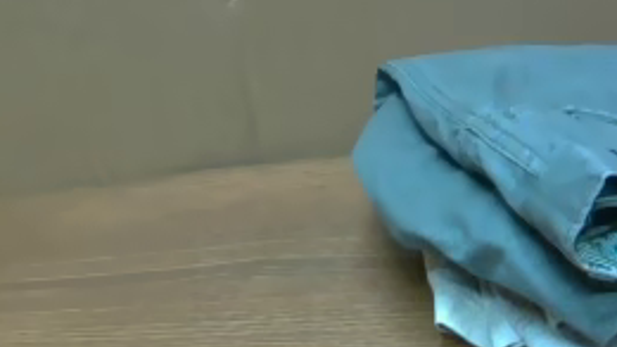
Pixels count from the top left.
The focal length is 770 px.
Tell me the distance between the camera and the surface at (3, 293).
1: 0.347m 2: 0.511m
2

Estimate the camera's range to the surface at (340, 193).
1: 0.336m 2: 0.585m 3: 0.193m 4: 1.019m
2

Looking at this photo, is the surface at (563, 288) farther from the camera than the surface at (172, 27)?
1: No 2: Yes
1

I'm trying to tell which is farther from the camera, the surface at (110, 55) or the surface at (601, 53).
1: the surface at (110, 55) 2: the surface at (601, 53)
1

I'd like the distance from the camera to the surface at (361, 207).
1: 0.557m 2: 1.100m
1

